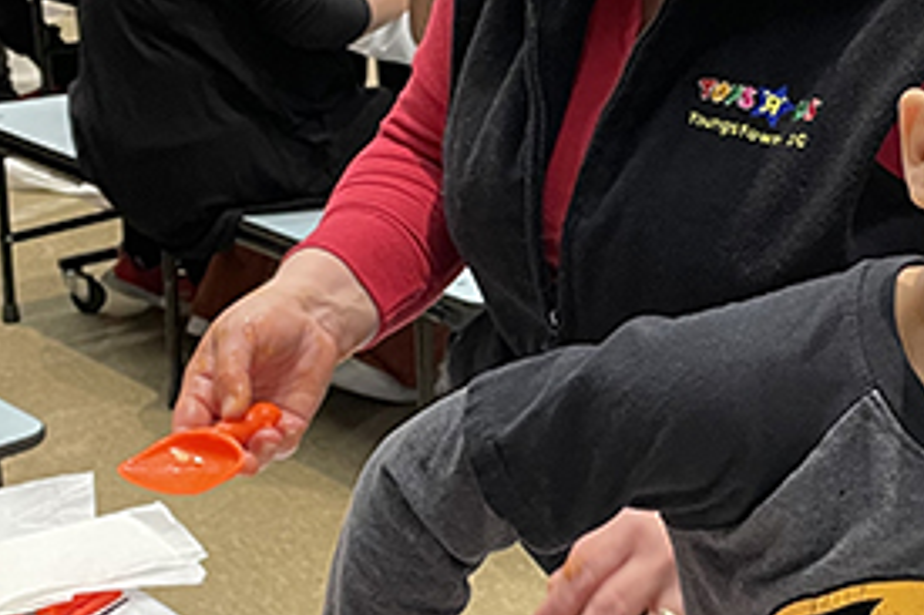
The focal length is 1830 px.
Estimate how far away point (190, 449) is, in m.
1.269
